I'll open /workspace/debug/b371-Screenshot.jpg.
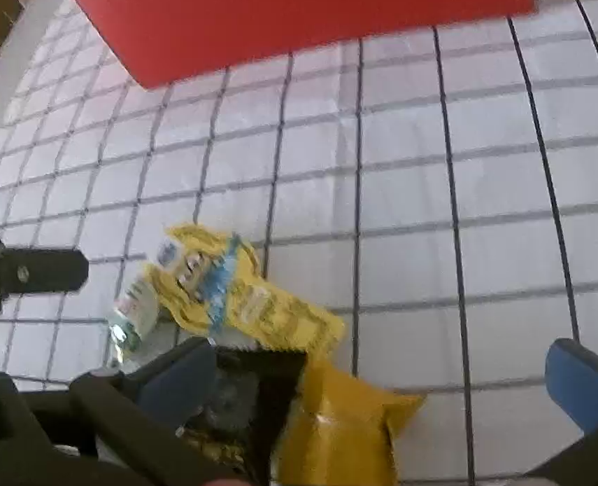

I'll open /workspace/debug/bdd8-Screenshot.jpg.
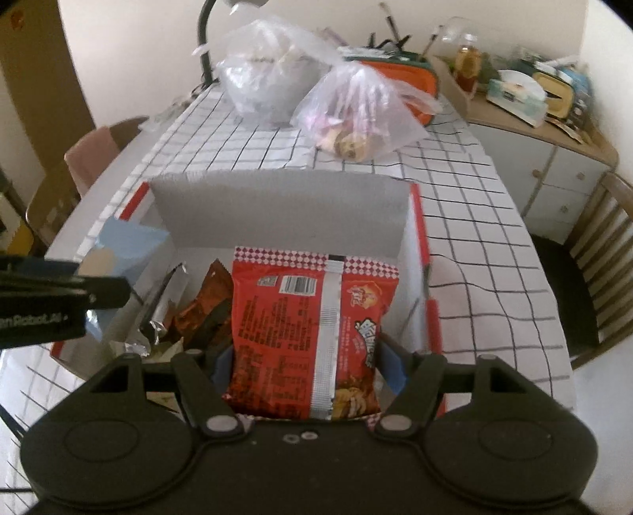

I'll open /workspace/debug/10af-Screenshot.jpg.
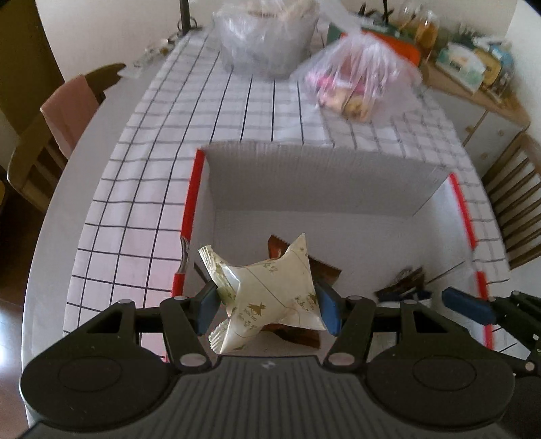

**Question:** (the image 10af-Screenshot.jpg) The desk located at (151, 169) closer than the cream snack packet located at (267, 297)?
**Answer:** No

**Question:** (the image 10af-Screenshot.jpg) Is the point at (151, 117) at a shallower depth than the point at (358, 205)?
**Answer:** No

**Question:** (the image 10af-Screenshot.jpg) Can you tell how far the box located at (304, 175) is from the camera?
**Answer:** 24.8 centimetres

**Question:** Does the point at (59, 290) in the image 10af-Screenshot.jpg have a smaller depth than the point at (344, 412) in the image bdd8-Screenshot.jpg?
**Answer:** No

